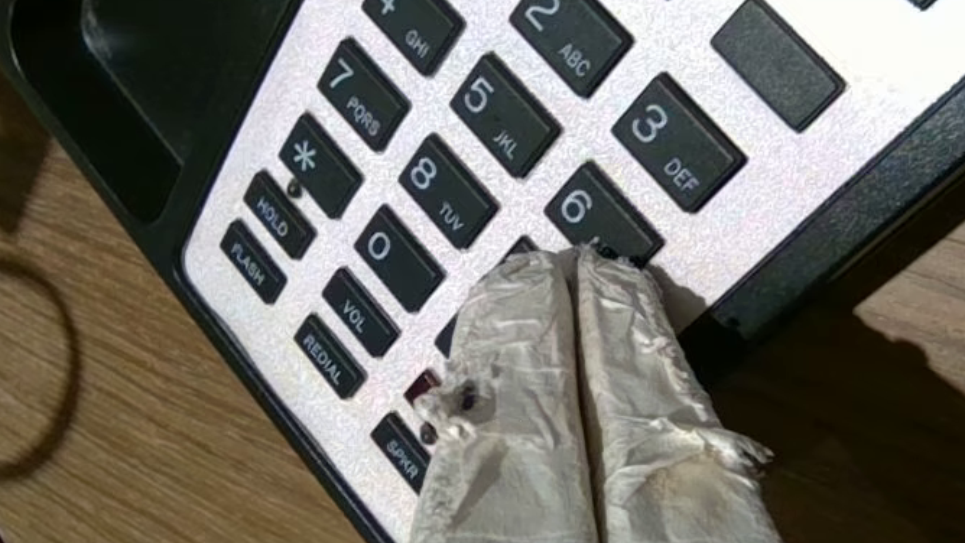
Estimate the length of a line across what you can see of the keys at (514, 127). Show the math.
Physical size ~ 1.5 cm
Edge pixels: (468, 77), (540, 156)
Apparent size = sqrt((540 - 468)**2 + (156 - 77)**2) = 107 px
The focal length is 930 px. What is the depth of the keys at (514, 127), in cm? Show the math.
Depth = focal length * physical size / apparent size = 930 * 1.5 / 107 = 13.0 cm
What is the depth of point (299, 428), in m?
0.17
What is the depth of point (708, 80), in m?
0.11
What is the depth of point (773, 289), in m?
0.11
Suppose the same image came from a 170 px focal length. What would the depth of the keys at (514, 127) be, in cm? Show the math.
Depth = focal length * physical size / apparent size = 170 * 1.5 / 107 = 2.4 cm
